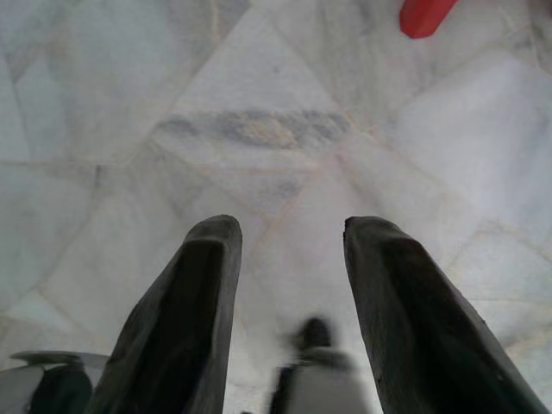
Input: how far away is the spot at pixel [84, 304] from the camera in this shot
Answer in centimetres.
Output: 70.2 cm
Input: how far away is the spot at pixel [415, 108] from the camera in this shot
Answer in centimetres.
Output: 67.3 cm
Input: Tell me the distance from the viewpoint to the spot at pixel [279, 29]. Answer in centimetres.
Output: 71.9 cm
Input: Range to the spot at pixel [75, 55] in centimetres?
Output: 82.4 cm
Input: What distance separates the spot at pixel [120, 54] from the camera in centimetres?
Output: 79.2 cm
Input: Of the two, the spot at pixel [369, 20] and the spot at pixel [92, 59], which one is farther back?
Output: the spot at pixel [92, 59]
